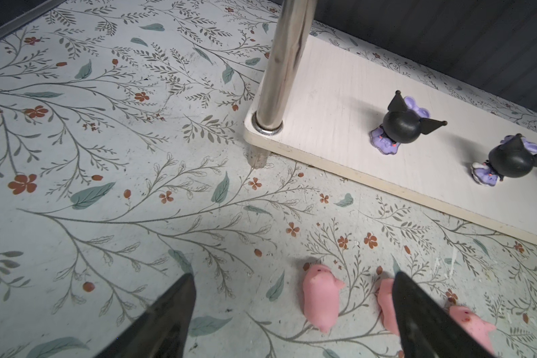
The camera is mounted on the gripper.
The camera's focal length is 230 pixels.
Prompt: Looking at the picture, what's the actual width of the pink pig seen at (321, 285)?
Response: 31mm.

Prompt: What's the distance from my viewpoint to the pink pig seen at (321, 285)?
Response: 193mm.

